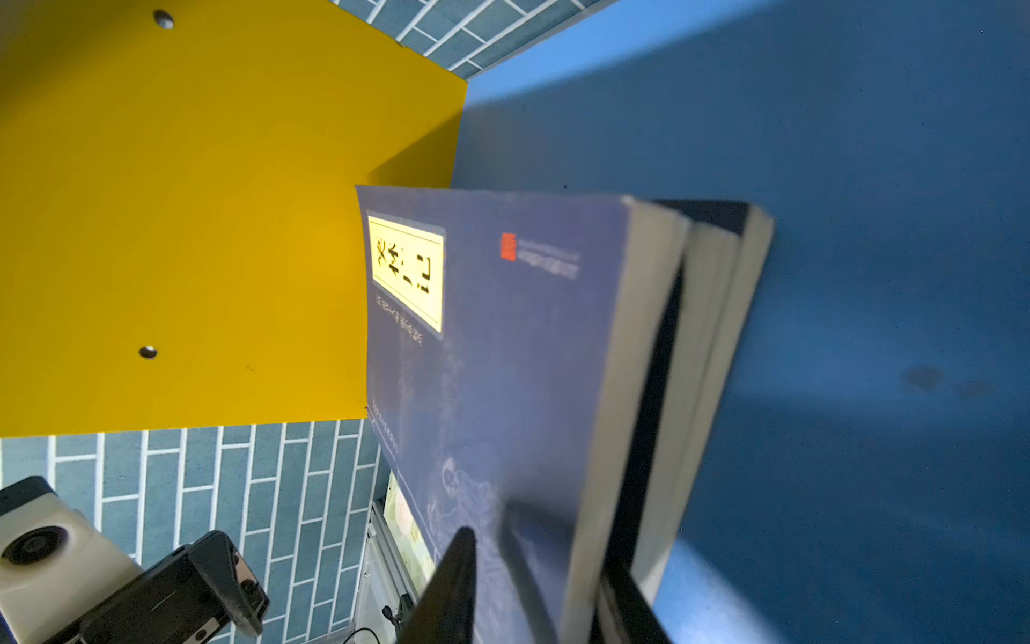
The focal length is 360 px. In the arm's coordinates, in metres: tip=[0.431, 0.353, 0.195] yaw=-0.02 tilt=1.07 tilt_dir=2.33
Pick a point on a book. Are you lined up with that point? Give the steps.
Book: pixel (556, 312)
Spot straight below the gripper: (519, 544)
Gap right in the picture ~ 0.032 m
Gap up in the picture ~ 0.049 m
Picture right, in the arm's axes = (cos(yaw), sin(yaw)) = (cos(-0.02), sin(-0.02)) = (1.000, -0.020)
Picture up, in the arm's axes = (-sin(yaw), cos(yaw)) = (0.020, 1.000)
Move = gap right * picture right + gap up * picture up = 0.032 * (1.000, -0.020) + 0.049 * (0.020, 1.000) = (0.033, 0.048) m
New position = tip + move = (0.431, 0.353) + (0.033, 0.048) = (0.464, 0.401) m
Length of the move = sqrt(0.033**2 + 0.048**2) = 0.058 m
Lined up (within 0.02 m)? 0.058 >= 0.02, so no
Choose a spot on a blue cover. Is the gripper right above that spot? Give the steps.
Blue cover: pixel (484, 394)
Spot straight below the gripper: (519, 544)
Gap right in the picture ~ -0.002 m
Gap up in the picture ~ 0.036 m
Picture right, in the arm's axes = (cos(yaw), sin(yaw)) = (cos(-0.02), sin(-0.02)) = (1.000, -0.020)
Picture up, in the arm's axes = (-sin(yaw), cos(yaw)) = (0.020, 1.000)
Move = gap right * picture right + gap up * picture up = -0.002 * (1.000, -0.020) + 0.036 * (0.020, 1.000) = (-0.001, 0.036) m
New position = tip + move = (0.431, 0.353) + (-0.001, 0.036) = (0.430, 0.389) m
Length of the move = sqrt((-0.001)**2 + 0.036**2) = 0.036 m
Lined up (within 0.02 m)? 0.036 >= 0.02, so no
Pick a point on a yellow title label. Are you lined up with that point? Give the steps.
Yellow title label: pixel (405, 249)
Spot straight below the gripper: (519, 544)
Gap right in the picture ~ -0.056 m
Gap up in the picture ~ 0.092 m
Picture right, in the arm's axes = (cos(yaw), sin(yaw)) = (cos(-0.02), sin(-0.02)) = (1.000, -0.020)
Picture up, in the arm's axes = (-sin(yaw), cos(yaw)) = (0.020, 1.000)
Move = gap right * picture right + gap up * picture up = -0.056 * (1.000, -0.020) + 0.092 * (0.020, 1.000) = (-0.054, 0.093) m
New position = tip + move = (0.431, 0.353) + (-0.054, 0.093) = (0.377, 0.446) m
Length of the move = sqrt((-0.054)**2 + 0.093**2) = 0.108 m
Lined up (within 0.02 m)? 0.108 >= 0.02, so no
